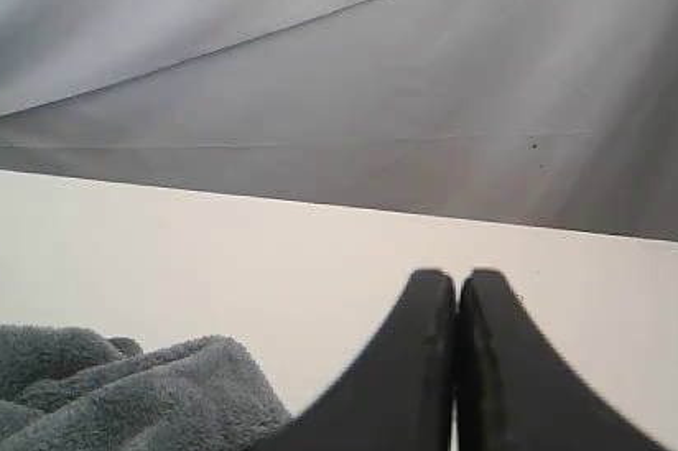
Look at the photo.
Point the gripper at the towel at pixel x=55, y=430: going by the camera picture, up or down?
Down
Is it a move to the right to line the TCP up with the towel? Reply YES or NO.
NO
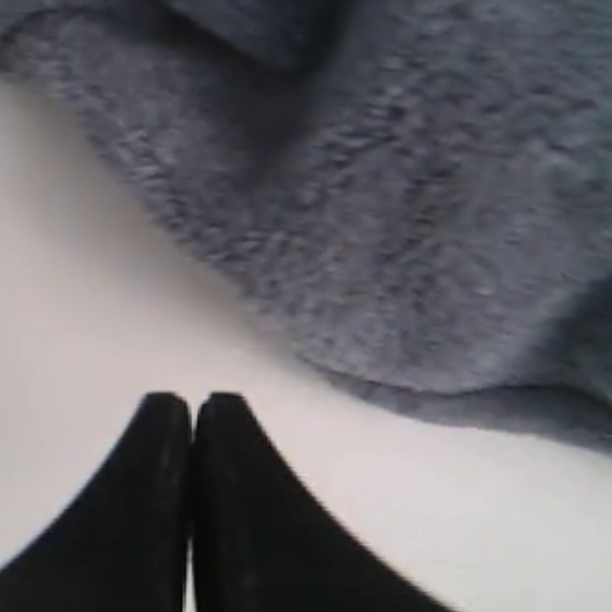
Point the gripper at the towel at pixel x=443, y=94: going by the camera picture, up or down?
Up
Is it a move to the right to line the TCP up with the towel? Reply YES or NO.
YES
